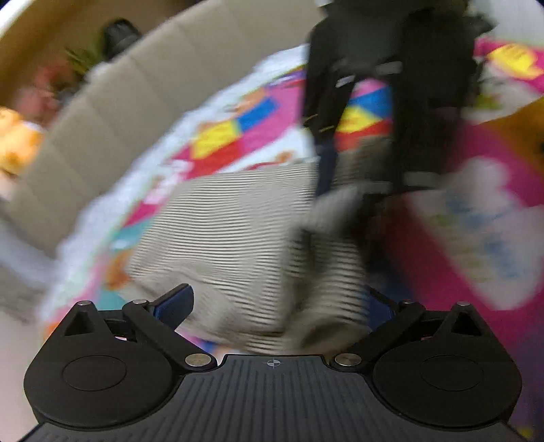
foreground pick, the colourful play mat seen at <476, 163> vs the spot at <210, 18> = colourful play mat seen at <476, 163>
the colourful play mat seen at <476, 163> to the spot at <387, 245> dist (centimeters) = 13.1
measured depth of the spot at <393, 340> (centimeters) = 6.7
